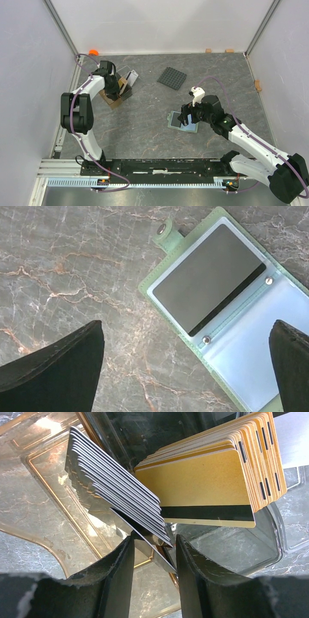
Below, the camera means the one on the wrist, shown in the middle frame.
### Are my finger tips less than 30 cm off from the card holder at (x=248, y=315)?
Yes.

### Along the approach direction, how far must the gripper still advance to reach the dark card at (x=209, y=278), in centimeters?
Approx. 9.1 cm.

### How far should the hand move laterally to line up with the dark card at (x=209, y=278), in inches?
Right 0.7 in.

